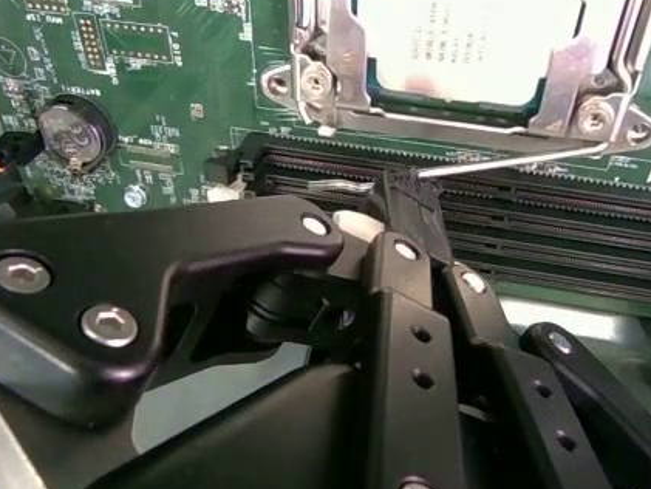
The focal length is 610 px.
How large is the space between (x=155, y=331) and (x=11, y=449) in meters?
0.020

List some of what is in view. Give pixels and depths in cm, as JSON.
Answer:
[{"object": "thin silvery metal cpu cover", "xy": [331, 25], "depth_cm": 14.6}, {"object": "small square cpu", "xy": [472, 10], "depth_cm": 13.3}]

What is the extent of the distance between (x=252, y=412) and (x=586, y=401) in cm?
6.1

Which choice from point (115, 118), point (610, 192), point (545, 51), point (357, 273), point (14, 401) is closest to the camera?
point (14, 401)

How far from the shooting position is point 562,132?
147 mm

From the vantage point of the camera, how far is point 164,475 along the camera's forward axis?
6.3 cm

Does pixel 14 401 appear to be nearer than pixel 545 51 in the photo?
Yes

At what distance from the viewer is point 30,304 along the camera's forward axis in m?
0.072

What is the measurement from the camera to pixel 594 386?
10.5cm

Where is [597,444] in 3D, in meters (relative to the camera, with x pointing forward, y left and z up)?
(0.100, -0.046, -0.034)

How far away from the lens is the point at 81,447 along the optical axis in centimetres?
6.9

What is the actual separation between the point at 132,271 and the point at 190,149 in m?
0.112

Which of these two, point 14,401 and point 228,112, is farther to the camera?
point 228,112

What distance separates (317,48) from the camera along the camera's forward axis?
151 mm

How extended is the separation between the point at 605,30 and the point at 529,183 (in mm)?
46

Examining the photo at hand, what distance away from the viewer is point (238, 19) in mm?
158

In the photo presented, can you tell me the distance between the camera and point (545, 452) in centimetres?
7.8

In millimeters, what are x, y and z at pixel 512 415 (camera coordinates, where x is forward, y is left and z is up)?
(87, -27, -25)
